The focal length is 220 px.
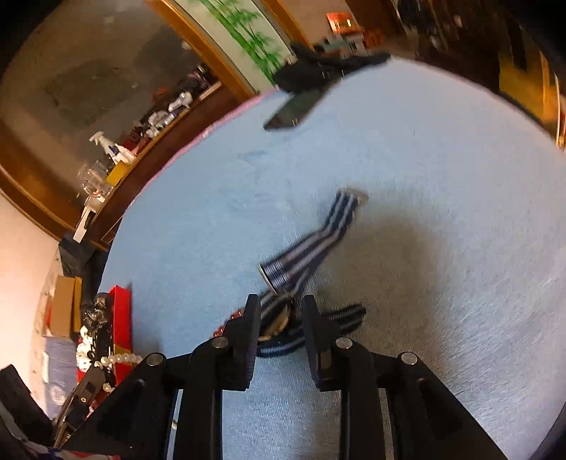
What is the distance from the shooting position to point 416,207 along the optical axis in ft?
0.445

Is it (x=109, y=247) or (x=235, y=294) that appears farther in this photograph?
(x=109, y=247)

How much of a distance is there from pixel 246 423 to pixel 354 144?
0.271 metres

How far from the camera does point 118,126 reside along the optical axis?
644 millimetres

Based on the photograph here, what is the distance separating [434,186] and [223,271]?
0.671ft

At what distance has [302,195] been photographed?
203 millimetres

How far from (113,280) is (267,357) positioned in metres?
0.447

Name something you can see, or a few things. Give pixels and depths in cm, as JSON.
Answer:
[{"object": "blue striped watch strap", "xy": [307, 243], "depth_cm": 16.8}]

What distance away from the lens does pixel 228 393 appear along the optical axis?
0.139 m

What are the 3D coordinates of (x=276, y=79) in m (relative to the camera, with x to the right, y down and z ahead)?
(-0.005, -0.360, 0.374)

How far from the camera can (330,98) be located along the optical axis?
0.282 meters

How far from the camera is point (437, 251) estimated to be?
11.4cm

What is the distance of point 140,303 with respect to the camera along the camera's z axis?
27.1 centimetres

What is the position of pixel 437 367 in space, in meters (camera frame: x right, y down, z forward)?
(0.088, 0.068, 0.083)

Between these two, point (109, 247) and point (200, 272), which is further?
point (109, 247)

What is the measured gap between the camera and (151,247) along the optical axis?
0.334 metres

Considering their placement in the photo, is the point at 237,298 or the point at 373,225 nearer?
the point at 373,225

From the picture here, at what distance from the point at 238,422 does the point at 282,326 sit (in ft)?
0.296
